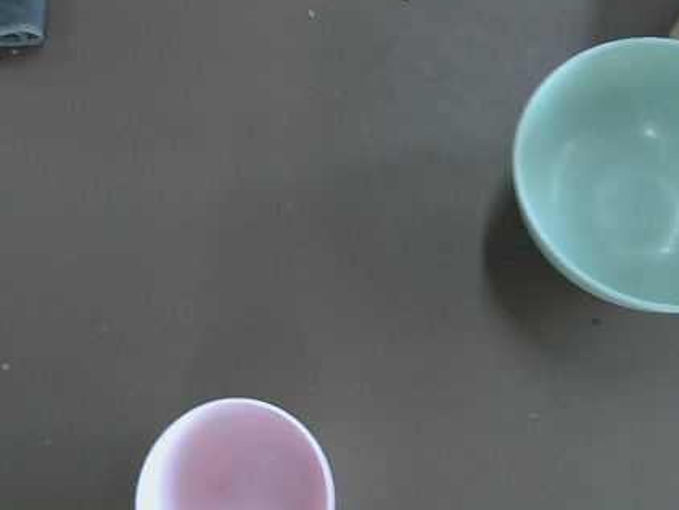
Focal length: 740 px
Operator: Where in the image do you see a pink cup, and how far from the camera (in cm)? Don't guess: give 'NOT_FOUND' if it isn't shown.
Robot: <234, 502>, 36 centimetres
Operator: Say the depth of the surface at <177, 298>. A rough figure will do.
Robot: Depth: 39 centimetres.
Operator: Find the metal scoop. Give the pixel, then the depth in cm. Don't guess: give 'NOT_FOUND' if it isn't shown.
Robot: NOT_FOUND
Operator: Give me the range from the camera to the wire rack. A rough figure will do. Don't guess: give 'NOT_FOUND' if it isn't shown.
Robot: NOT_FOUND
